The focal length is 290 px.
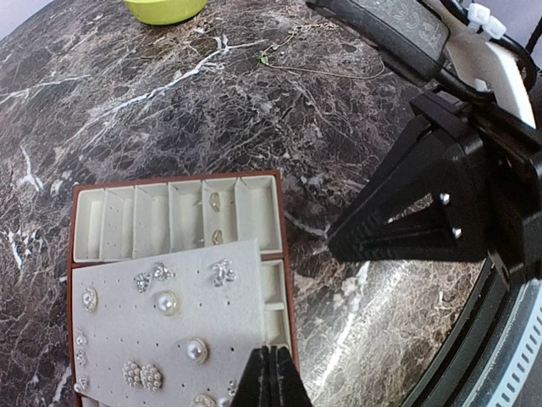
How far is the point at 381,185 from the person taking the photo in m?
0.119

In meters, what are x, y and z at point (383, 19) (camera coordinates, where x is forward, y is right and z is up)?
(0.069, 0.035, 0.055)

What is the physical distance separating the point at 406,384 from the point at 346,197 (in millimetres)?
157

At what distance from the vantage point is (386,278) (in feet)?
0.663

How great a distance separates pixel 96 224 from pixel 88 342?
85mm

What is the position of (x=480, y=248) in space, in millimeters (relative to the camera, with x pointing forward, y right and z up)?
(100, 93, -19)

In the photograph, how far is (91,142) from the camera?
22.8 cm

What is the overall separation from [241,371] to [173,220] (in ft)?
0.402

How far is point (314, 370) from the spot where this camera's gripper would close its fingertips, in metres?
0.110

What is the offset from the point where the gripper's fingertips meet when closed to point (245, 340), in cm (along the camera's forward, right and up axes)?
(0.9, -0.9, 0.3)

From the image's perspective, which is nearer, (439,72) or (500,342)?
(439,72)

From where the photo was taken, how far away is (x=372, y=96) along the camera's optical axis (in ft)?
0.857

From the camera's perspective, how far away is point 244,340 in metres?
0.101

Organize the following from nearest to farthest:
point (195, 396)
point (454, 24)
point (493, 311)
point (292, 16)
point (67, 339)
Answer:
1. point (454, 24)
2. point (195, 396)
3. point (67, 339)
4. point (493, 311)
5. point (292, 16)

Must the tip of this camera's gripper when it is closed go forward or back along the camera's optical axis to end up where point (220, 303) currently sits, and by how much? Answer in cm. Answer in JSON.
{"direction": "forward", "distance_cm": 1.7}

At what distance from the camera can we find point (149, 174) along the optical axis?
220mm

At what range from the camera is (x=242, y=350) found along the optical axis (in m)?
0.100

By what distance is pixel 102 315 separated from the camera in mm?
141

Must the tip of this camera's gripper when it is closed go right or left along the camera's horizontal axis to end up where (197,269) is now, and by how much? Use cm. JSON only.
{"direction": "left", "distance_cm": 3.0}

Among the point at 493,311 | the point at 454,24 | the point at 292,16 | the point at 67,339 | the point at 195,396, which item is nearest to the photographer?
the point at 454,24

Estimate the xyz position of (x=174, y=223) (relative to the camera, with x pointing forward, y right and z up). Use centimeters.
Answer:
(19.6, -6.2, -1.3)

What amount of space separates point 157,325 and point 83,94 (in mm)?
253

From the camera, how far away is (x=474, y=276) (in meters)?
0.204

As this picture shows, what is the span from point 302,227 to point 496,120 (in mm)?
151

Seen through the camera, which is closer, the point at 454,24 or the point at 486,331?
the point at 454,24

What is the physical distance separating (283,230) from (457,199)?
0.114m

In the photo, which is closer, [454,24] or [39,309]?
[454,24]
